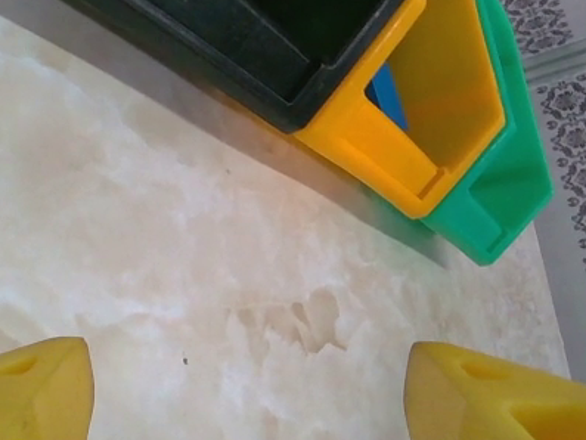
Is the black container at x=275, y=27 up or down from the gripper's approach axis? up
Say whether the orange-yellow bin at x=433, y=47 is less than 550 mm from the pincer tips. yep
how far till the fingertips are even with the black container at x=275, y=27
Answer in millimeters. 118 mm
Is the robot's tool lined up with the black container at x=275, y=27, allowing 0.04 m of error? yep
